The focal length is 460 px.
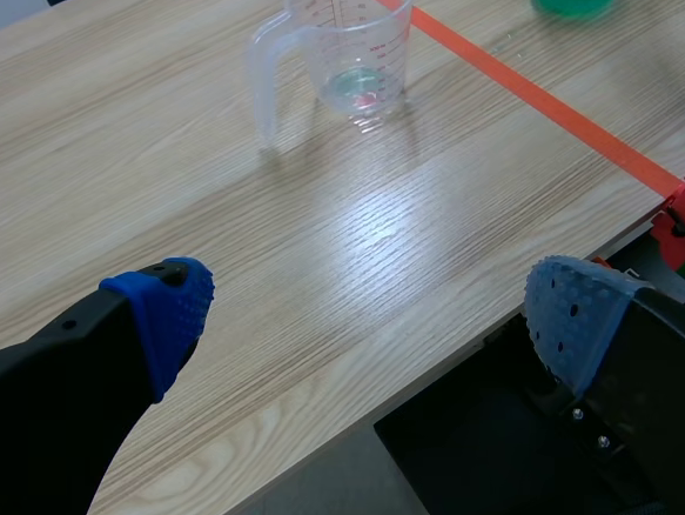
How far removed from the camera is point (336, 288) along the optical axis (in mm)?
298

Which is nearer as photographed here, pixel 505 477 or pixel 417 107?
pixel 417 107

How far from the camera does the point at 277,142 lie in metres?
0.371

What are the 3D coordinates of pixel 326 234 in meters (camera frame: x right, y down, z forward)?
(-0.011, -0.016, 0.320)

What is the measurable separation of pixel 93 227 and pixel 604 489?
1.603 ft

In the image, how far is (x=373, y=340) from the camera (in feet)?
0.908

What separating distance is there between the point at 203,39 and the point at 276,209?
24.3cm

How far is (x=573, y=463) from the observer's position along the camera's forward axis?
1.404ft

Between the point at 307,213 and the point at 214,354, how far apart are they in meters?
0.116

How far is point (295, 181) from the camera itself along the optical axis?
13.71 inches

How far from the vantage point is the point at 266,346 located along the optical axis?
0.283 m

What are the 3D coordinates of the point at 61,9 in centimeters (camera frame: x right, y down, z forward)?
(-32.9, -29.0, 52.9)

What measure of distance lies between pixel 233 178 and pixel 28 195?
178mm

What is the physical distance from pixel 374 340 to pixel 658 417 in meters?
0.198

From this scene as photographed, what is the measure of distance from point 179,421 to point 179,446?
14mm

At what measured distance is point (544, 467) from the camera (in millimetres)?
432

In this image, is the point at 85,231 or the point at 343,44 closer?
the point at 343,44

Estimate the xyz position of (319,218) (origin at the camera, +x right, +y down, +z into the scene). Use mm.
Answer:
(-17, -28, 328)

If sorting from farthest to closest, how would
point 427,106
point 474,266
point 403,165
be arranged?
point 427,106
point 403,165
point 474,266

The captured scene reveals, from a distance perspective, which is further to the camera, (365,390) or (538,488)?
(538,488)

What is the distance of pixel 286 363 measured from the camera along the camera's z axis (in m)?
0.275

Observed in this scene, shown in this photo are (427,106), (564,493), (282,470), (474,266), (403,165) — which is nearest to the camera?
(282,470)

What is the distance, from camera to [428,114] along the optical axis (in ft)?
1.205
